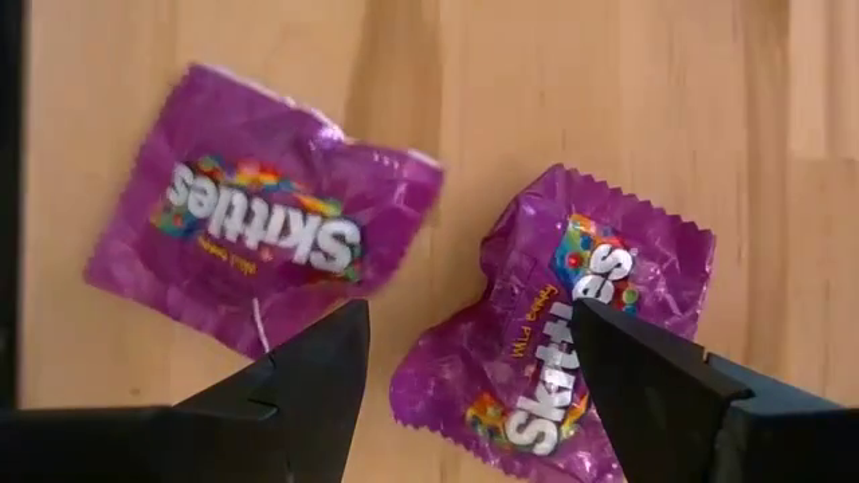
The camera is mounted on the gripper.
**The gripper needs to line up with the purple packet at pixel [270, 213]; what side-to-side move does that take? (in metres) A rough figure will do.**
The arm's lateral step to align the jaws with the purple packet at pixel [270, 213] is 0.06 m left.

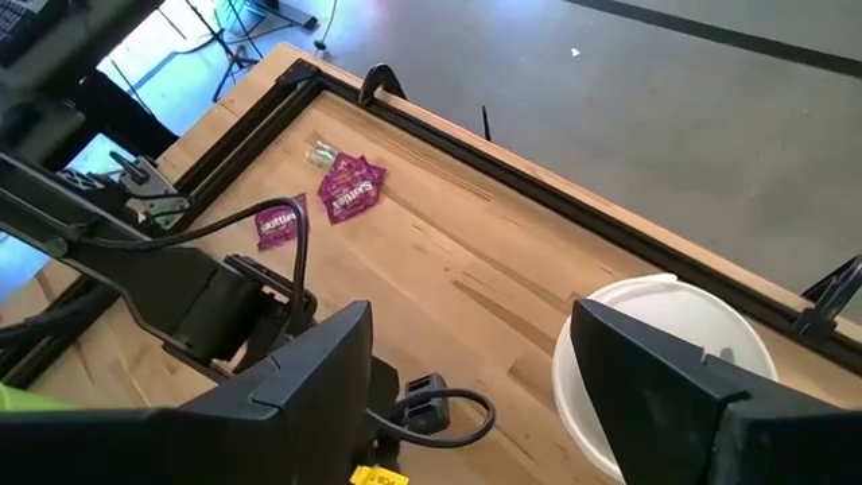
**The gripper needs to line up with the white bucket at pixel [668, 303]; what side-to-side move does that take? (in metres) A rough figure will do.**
The arm's lateral step to align the jaws with the white bucket at pixel [668, 303] is 0.17 m right.

